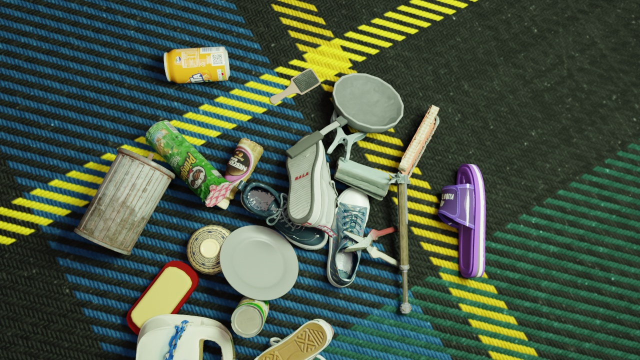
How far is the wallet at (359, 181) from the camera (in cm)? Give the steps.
Opposite edges: (336, 169), (388, 188)
True size across the view: about 12.9 cm
Size in the image = sqrt((388 - 336)^2 + (188 - 169)^2) = 55 px
Focal length: about 460 px
Depth = focal length * true size / size in the image = 460 * 12.9 / 55 = 107.9 cm
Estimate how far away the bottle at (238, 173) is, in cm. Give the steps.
Opposite edges: (254, 141), (219, 207)
True size across the view: about 17.1 cm
Size in the image = sqrt((254 - 219)^2 + (207 - 141)^2) = 75 px
Depth = focal length * true size / size in the image = 460 * 17.1 / 75 = 104.9 cm
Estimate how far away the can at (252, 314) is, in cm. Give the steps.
Opposite edges: (246, 297), (246, 337)
True size across the view: about 8.5 cm
Size in the image = 337 - 297 = 40 px
Depth = focal length * true size / size in the image = 460 * 8.5 / 40 = 97.8 cm
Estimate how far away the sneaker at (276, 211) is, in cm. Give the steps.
Opposite edges: (239, 182), (324, 245)
True size across the view: about 23.8 cm
Size in the image = sqrt((324 - 239)^2 + (245 - 182)^2) = 106 px
Depth = focal length * true size / size in the image = 460 * 23.8 / 106 = 103.3 cm
